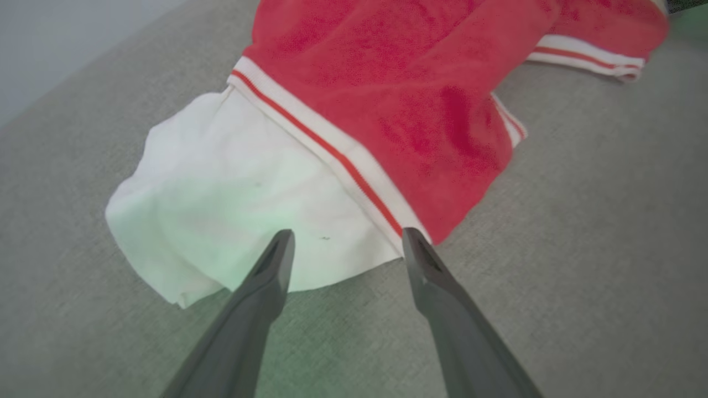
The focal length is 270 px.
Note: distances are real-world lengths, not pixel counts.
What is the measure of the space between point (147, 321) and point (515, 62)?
0.24 metres

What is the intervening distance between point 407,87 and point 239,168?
0.10 meters

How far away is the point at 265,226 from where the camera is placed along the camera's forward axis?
5.11 inches

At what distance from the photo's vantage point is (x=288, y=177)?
13.7cm

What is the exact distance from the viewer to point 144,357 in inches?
5.00

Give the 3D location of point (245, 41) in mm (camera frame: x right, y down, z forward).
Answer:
(-74, -103, 187)

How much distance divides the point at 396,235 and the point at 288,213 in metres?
0.05

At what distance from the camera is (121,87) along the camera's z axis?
18.7 centimetres

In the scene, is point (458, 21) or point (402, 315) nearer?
point (402, 315)

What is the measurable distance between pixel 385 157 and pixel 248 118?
0.256ft

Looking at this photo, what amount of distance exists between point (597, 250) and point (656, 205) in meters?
0.04

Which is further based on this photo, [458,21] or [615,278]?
[458,21]

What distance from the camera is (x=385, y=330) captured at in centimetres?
12.3

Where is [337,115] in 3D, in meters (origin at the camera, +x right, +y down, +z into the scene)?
(-0.008, -0.040, 0.146)

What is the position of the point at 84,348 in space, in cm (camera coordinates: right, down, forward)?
(-13.6, 8.1, 13.1)

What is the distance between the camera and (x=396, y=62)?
6.44 inches

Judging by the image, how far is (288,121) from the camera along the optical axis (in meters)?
0.15

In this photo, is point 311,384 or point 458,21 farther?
point 458,21

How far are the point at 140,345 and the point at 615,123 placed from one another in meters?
0.27

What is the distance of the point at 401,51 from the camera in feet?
0.55

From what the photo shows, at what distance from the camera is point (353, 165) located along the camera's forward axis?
0.14 m
